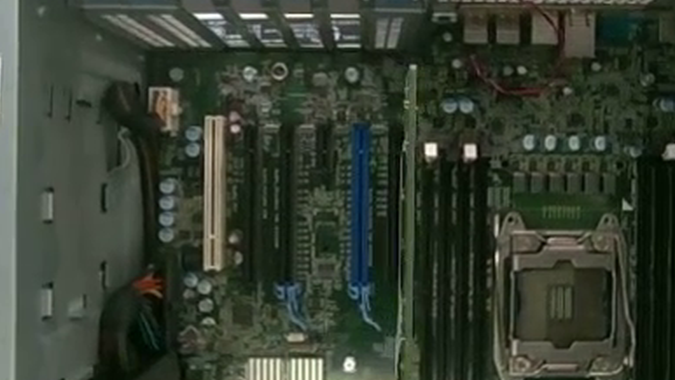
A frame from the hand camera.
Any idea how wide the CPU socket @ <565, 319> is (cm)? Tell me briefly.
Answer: Close to 7.6 cm.
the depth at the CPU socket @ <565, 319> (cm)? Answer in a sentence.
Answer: It's about 39.5 cm away.
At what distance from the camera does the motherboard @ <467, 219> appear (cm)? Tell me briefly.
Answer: Around 39.6 cm.
